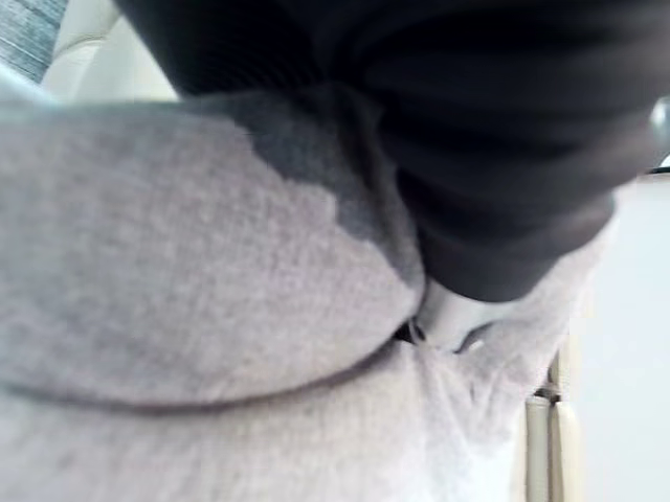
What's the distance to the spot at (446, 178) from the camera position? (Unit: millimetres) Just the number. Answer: 54
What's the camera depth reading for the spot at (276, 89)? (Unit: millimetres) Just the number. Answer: 65
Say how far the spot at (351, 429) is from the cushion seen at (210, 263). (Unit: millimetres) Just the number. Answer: 47
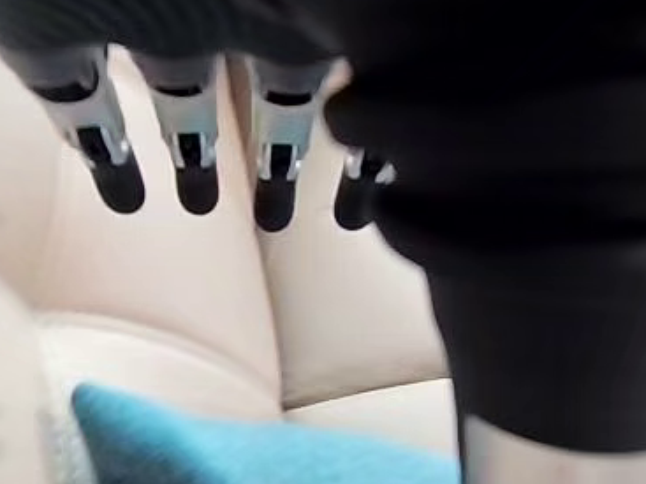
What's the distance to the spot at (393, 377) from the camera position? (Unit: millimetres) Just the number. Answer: 450
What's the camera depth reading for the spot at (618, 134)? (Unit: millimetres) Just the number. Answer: 47
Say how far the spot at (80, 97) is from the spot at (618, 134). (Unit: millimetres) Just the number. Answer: 98
